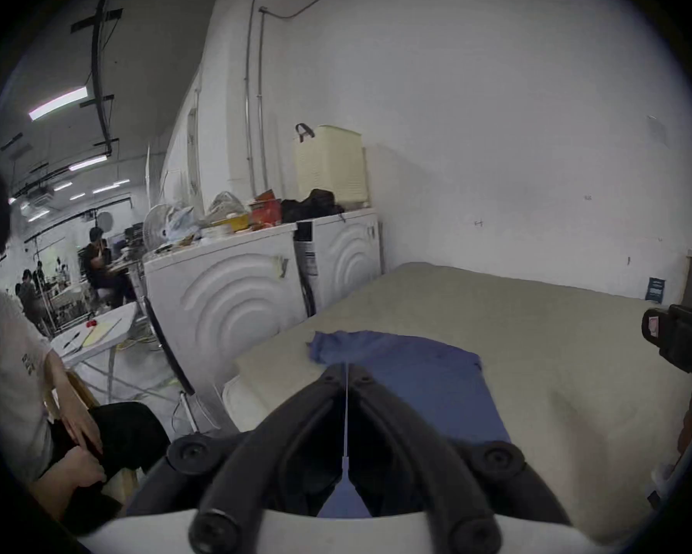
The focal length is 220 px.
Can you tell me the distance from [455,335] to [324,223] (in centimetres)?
68.6

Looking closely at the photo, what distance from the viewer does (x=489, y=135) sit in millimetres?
827

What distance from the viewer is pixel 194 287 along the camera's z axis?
546 millimetres

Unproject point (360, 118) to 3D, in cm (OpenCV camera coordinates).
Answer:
(9.4, -109.2, 125.8)

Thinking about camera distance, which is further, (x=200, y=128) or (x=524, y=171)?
(x=200, y=128)

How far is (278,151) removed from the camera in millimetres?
1567

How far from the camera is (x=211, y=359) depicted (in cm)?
59.6

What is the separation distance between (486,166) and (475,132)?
0.198 meters

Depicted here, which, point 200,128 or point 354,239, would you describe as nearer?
point 354,239

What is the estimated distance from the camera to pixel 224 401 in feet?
1.597

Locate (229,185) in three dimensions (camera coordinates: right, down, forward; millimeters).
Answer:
(-843, -658, 1351)

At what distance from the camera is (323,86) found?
1.315 metres

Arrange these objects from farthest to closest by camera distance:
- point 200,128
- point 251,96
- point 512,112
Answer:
point 200,128 → point 251,96 → point 512,112

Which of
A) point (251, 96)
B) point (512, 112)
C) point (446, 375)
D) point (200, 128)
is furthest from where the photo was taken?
point (200, 128)

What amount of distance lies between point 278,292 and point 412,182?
3.274 ft

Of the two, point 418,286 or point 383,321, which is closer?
point 383,321

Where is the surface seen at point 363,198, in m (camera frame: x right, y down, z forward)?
(0.112, -0.489, 1.313)

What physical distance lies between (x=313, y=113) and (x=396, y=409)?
6.577 feet

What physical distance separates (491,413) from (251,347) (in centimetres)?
74.4

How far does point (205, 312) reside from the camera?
0.580m

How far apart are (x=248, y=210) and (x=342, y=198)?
1.761ft

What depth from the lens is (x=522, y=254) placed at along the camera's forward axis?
91.7 centimetres

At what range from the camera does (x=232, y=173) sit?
4.415ft
